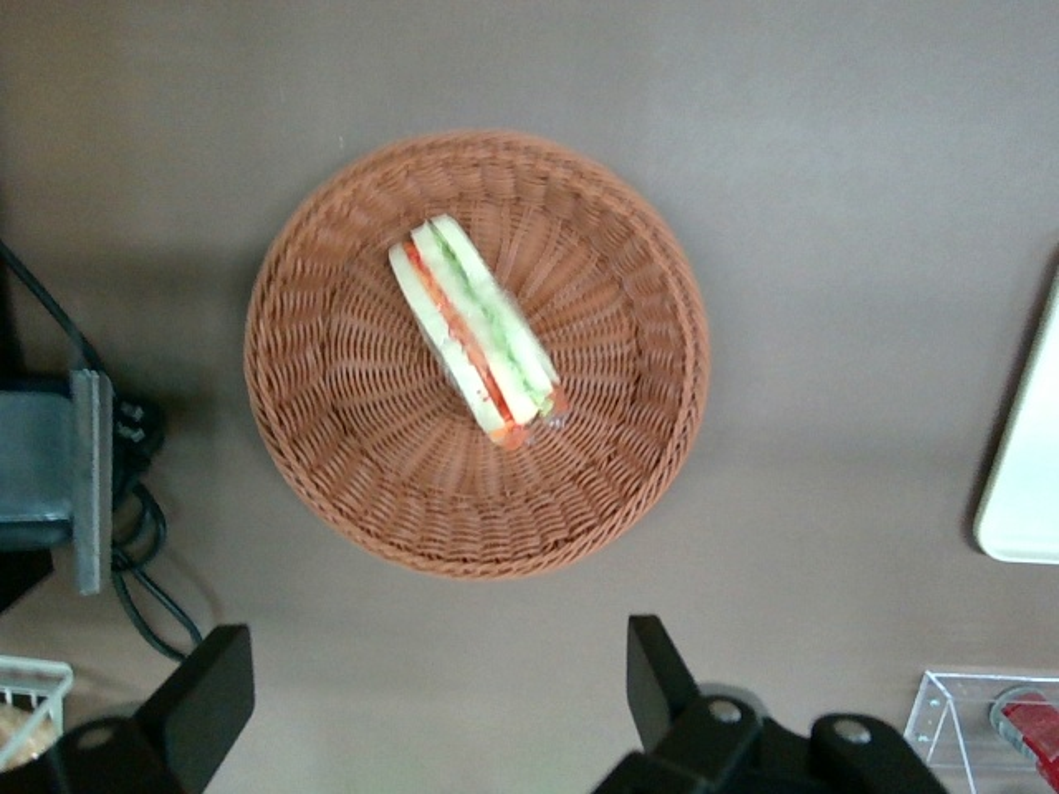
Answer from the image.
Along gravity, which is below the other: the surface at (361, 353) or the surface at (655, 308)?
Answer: The surface at (361, 353) is lower.
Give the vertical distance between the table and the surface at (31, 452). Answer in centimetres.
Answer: It's 6.8 cm up.
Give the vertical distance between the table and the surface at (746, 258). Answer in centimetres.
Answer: It's 0.0 cm up.
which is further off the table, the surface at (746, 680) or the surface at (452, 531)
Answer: The surface at (452, 531) is higher.
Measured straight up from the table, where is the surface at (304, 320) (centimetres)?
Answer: Its height is 2.8 cm.
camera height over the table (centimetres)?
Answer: The camera is at 44.7 cm.
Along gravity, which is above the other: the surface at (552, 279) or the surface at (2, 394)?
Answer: It's the surface at (2, 394).
